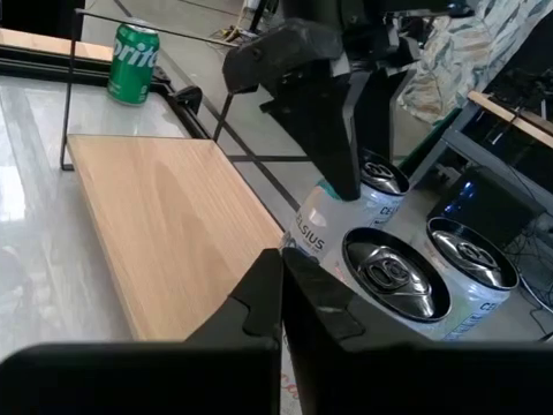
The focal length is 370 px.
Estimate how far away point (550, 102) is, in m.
2.592
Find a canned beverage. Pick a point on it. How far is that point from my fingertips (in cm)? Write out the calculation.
Where the fingertips would meet: at (277, 268), depth ≈ 10.9 cm
Canned beverage: at (470, 263), depth ≈ 20.8 cm
Ahead = object depth − fingertip depth = 20.8 − 10.9 = 9.9 cm
Right of the fingertips ≈ 11.9 cm
Down from the fingertips ≈ 1.4 cm
Total distance = √(ahead² + right² + down²) = √(9.9² + 11.9² + 1.4²) = 15.5 cm
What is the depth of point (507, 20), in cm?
336.2
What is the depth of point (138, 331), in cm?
27.5
